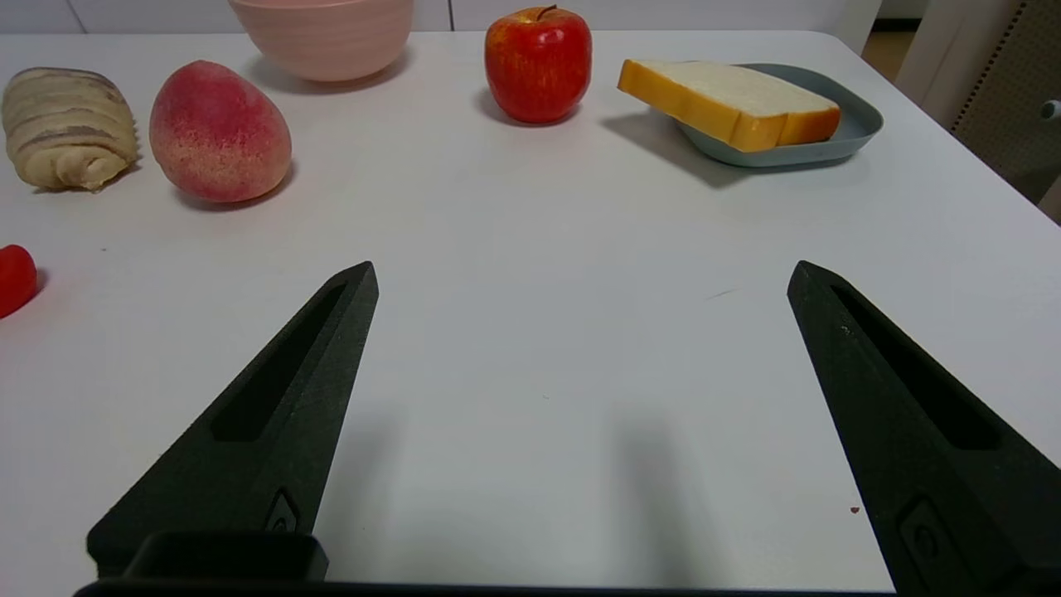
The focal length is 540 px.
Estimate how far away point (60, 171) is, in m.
0.333
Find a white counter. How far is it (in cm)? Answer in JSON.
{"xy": [530, 347], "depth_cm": 24.4}
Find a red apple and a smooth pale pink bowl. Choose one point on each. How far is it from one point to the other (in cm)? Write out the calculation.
Red apple: at (539, 63), depth ≈ 36.3 cm
Smooth pale pink bowl: at (322, 37), depth ≈ 41.2 cm
Difference across the image ≈ 17.2 cm
Depth difference = 41.2 - 36.3 = 4.9 cm
Total distance = √(difference across the image² + depth difference²) = √(17.2² + 4.9²) = 17.9 cm
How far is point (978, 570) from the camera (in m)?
0.064
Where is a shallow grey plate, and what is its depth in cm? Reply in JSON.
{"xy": [854, 132], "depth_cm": 36.0}
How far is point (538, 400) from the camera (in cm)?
22.2
